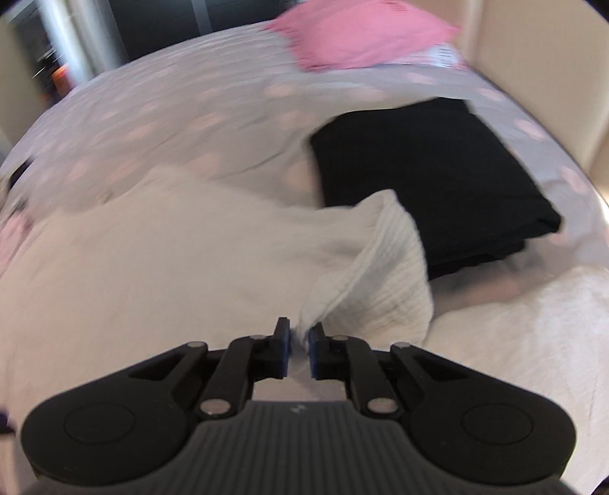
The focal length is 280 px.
Point (229, 368) is at a depth of 2.9 inches.
The folded black garment at (430, 171) is at a depth of 9.5 inches.
Point (431, 201) is at a depth of 9.0 inches.
Point (469, 155) is at a depth of 9.5 inches.
Point (137, 115) is at a depth of 22.5 inches.
Point (153, 125) is at a depth of 20.4 inches.
Of point (147, 284) and point (451, 131), nearest the camera position is point (451, 131).
The actual distance between point (147, 284) and the folded black garment at (430, 171) is close to 13.0 inches.
